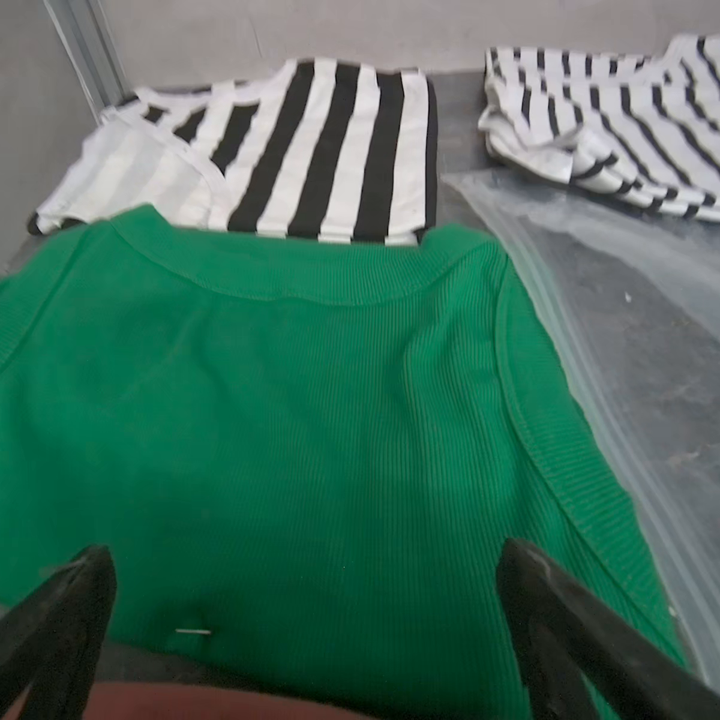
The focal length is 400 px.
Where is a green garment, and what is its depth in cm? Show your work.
Position in the image: (296, 418)
Edge pixels: (210, 664), (237, 234)
Size in the image = √((237 - 210)² + (664 - 234)²) = 431 px
Real size ≈ 18.4 cm
Distance from the camera = focal length × real size / size in the image = 400 × 18.4 / 431 = 17.1 cm
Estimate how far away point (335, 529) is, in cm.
13.3
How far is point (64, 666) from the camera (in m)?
0.080
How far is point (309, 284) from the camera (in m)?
0.206
